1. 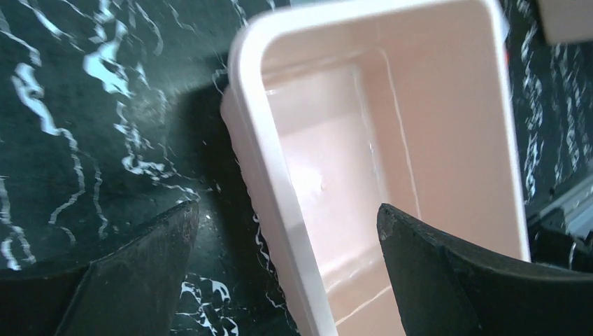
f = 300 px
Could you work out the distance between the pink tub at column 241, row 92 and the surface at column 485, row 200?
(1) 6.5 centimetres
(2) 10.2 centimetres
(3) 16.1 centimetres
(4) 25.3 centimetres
4
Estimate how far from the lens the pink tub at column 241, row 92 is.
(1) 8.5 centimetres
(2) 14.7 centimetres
2
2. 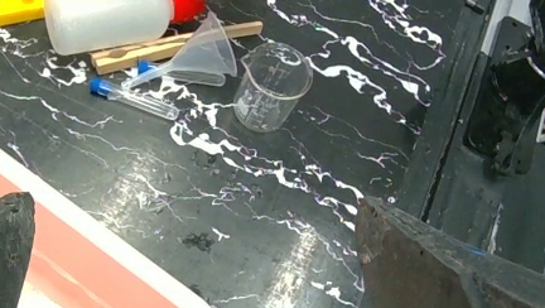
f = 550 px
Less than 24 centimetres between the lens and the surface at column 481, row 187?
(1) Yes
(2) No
2
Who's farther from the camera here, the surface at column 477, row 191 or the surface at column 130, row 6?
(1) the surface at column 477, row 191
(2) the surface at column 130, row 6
1
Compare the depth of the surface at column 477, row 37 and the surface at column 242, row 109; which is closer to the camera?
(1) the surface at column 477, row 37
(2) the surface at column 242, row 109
2
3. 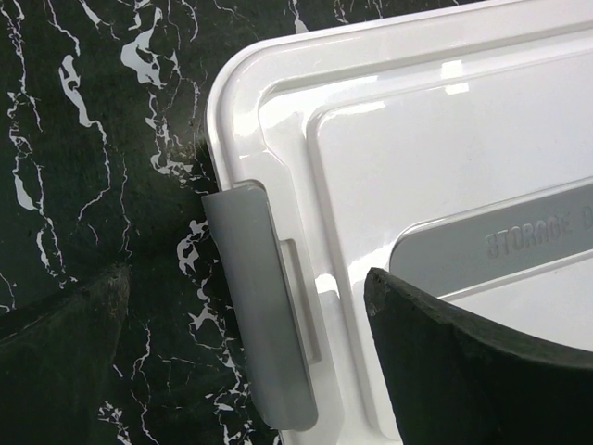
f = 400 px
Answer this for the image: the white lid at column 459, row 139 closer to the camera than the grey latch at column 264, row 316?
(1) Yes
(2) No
2
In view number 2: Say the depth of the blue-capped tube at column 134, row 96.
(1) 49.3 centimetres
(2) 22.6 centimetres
1
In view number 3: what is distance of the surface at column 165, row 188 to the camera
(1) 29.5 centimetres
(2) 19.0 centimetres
1
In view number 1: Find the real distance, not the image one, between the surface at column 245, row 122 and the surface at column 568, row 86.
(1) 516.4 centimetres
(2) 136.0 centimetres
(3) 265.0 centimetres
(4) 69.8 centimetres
4
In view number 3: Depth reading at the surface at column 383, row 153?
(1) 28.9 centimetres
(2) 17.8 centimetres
2
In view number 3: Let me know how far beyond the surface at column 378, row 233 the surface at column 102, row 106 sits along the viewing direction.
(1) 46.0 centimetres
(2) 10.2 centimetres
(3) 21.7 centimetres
2
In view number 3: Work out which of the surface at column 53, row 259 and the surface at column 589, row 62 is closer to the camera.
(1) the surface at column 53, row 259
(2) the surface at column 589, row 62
2
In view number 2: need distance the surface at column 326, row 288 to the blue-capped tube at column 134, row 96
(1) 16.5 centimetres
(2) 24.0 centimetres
2
